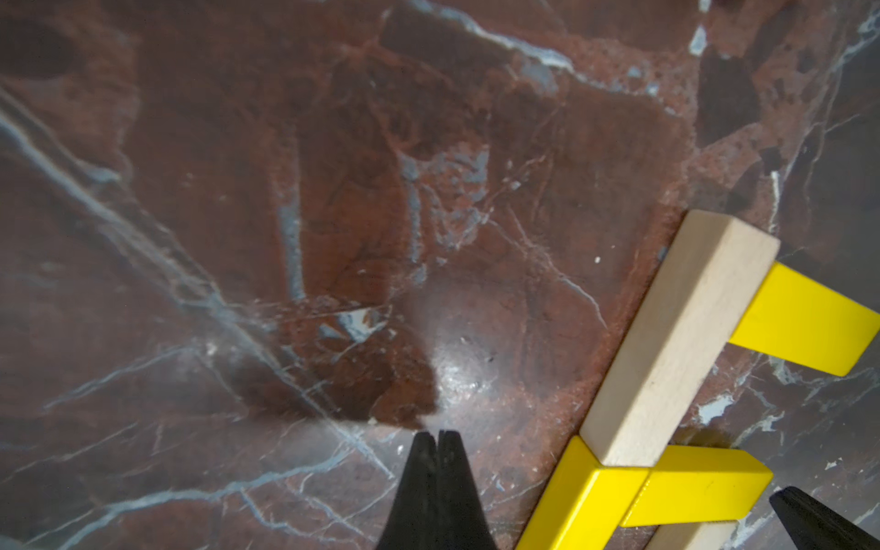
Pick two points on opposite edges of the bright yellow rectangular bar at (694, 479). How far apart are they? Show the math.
Real size ~ 3.4 cm
Edges: (693, 447), (697, 521)
Apparent size = sqrt((697 - 693)**2 + (521 - 447)**2) = 74 px
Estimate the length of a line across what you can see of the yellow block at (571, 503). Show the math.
Real size ~ 3.2 cm
Edges: (545, 490), (616, 526)
Apparent size = sqrt((616 - 545)**2 + (526 - 490)**2) = 80 px
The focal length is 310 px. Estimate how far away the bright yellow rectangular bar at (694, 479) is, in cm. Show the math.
Depth = focal length * real size / apparent size = 310 * 3.4 / 74 = 14.2 cm
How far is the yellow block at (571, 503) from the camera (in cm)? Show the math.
Depth = focal length * real size / apparent size = 310 * 3.2 / 80 = 12.4 cm
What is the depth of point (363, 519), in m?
0.111
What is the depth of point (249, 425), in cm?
8.8
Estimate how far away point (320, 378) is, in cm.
8.9
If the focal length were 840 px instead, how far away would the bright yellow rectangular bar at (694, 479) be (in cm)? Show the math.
Depth = focal length * real size / apparent size = 840 * 3.4 / 74 = 38.6 cm
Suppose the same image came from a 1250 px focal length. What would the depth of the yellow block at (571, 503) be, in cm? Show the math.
Depth = focal length * real size / apparent size = 1250 * 3.2 / 80 = 50.0 cm
